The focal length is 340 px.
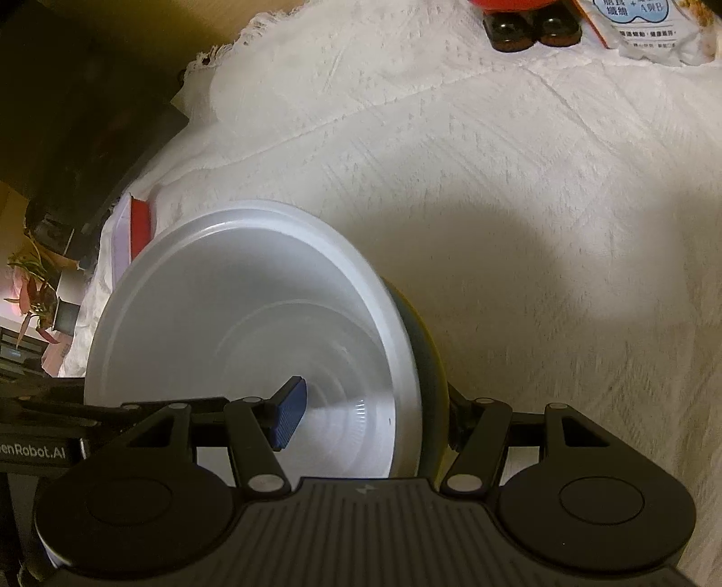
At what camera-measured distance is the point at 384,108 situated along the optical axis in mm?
268

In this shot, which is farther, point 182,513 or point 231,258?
point 231,258

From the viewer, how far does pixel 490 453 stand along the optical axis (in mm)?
63

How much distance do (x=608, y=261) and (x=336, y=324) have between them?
142 mm

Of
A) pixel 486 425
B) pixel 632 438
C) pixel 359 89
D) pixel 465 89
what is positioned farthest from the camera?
pixel 359 89

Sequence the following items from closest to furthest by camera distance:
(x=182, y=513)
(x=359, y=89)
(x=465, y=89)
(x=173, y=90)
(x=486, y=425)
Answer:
(x=182, y=513), (x=486, y=425), (x=465, y=89), (x=359, y=89), (x=173, y=90)

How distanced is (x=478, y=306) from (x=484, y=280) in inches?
0.61

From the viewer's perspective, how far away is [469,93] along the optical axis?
0.222m

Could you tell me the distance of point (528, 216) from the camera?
0.573 ft

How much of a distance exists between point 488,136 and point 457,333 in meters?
0.139

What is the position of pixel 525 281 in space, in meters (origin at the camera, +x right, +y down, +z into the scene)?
(0.085, -0.011, 0.167)

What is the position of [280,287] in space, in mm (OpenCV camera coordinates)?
(-36, -7, 140)

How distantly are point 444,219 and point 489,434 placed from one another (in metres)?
0.158

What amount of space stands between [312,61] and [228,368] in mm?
327

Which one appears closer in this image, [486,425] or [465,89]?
[486,425]

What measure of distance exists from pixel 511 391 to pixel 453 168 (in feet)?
0.486

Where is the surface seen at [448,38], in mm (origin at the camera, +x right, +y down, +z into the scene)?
(79, -255, 244)

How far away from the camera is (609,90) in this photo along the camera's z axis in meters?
0.154

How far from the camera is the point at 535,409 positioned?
146 mm

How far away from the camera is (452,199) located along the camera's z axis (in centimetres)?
20.6

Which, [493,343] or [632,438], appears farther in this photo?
[493,343]

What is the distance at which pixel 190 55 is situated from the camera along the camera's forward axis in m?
0.352

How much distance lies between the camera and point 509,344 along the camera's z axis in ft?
0.535
